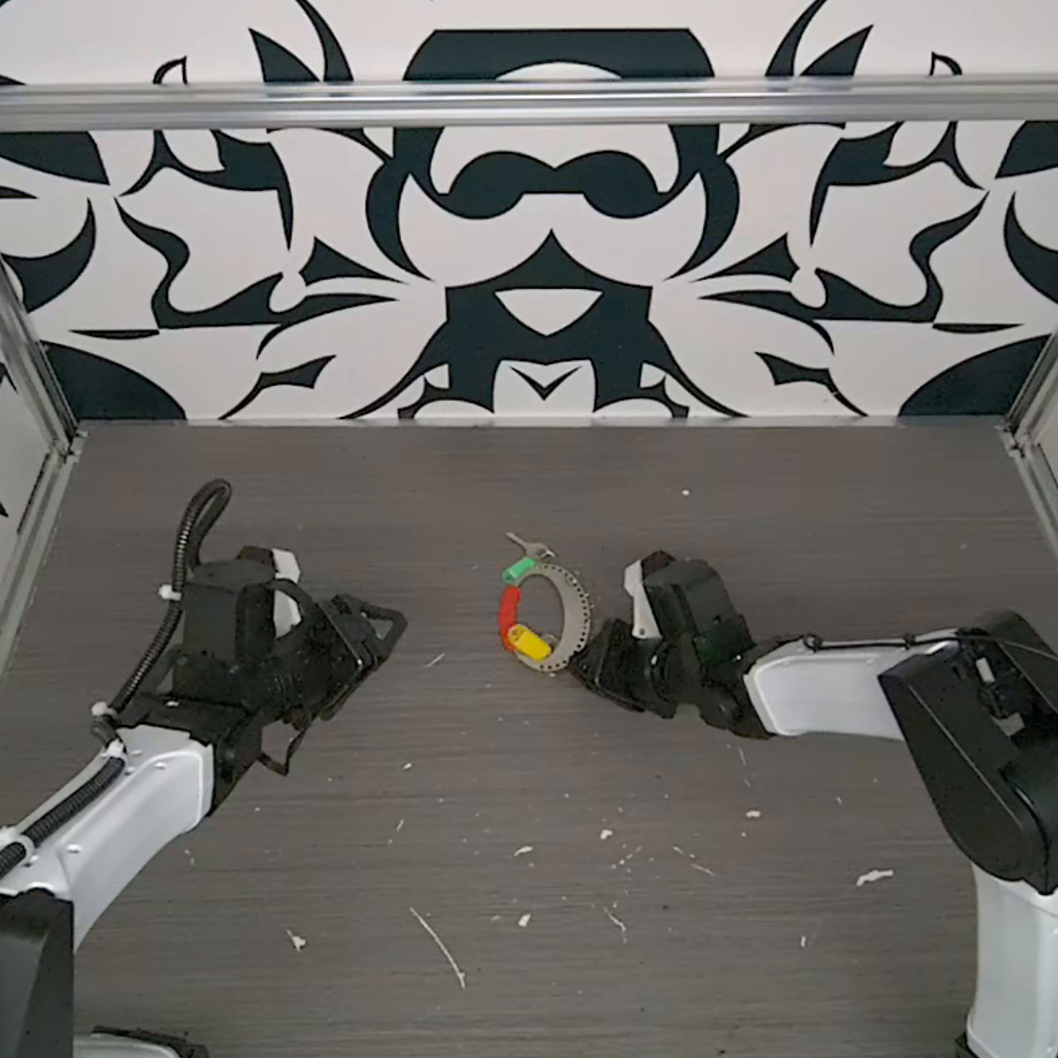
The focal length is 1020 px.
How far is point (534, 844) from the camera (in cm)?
90.5
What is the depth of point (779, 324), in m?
1.182
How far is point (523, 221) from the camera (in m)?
1.063
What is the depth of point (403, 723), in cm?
98.4
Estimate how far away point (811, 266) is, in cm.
111.9
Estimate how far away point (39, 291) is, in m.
1.123
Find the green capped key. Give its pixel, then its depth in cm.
(516, 570), 109.3 cm
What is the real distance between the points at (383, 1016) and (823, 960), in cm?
36.1
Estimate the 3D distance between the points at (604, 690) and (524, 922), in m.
0.207
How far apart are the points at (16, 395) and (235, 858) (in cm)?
63.4
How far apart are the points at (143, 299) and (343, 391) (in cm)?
24.8
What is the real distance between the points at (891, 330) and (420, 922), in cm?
83.9
